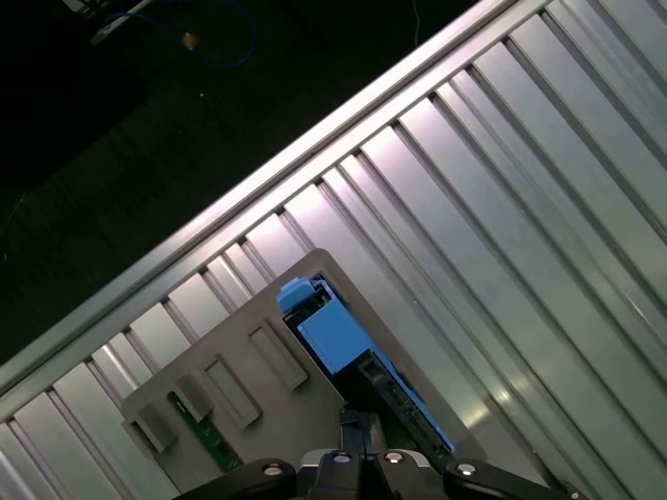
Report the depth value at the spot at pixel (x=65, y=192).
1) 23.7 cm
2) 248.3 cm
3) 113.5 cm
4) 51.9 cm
3)
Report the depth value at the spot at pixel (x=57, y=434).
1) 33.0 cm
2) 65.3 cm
1)
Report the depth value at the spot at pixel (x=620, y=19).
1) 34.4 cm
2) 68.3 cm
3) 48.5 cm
1)
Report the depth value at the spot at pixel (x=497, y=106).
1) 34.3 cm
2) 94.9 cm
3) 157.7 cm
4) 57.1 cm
1)
